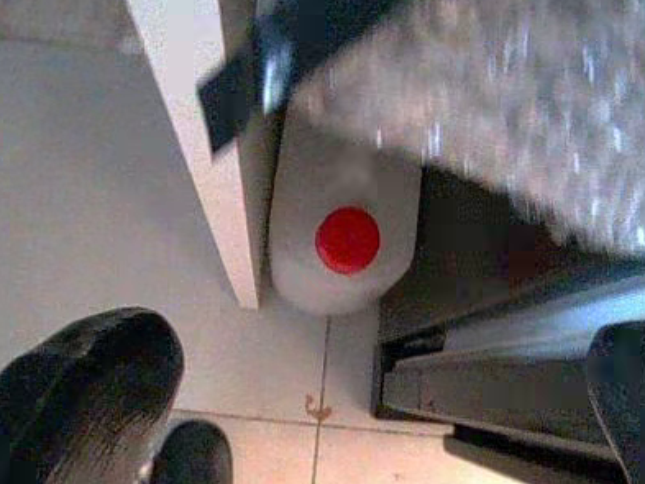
Need to know the nearer one: the red cap at <345, 237> or the spot at <127, 365>.
=> The spot at <127, 365>.
Tell me the distance from the viewpoint to the spot at <302, 317>. Report lengths in cm. A rough figure will do.
=> 67 cm.
Give me the range from the camera to the spot at <148, 404>. Report lengths in cm. A rough figure will do.
=> 9 cm.
I need to know which is nearer the camera, the spot at <138, 0> or the spot at <642, 350>.
=> The spot at <642, 350>.
Which sits further from the lens, the spot at <292, 215> or the spot at <248, 417>?
=> The spot at <248, 417>.
dist the red cap at <345, 237> to the spot at <127, 365>? Report lengths in cm. A rough figure will do.
=> 39 cm.
